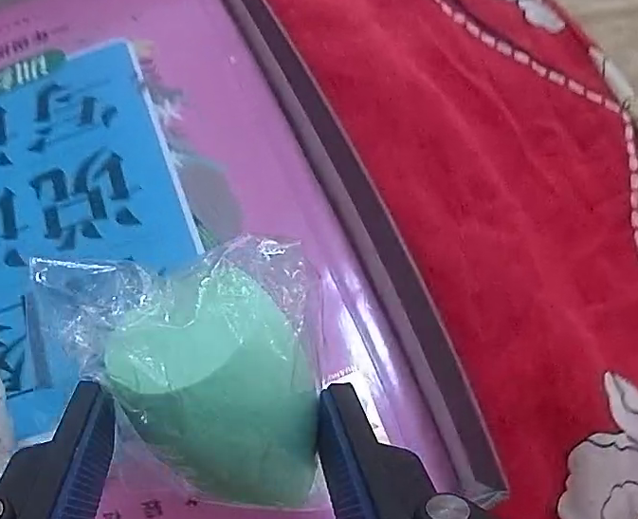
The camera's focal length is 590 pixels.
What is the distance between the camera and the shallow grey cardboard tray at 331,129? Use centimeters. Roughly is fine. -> 19
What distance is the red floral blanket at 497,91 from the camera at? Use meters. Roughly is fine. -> 0.23
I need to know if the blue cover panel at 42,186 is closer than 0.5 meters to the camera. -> Yes.
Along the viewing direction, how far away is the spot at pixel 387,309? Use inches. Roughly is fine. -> 7
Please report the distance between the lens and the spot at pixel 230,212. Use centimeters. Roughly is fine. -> 20
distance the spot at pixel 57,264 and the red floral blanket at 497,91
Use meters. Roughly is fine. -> 0.19
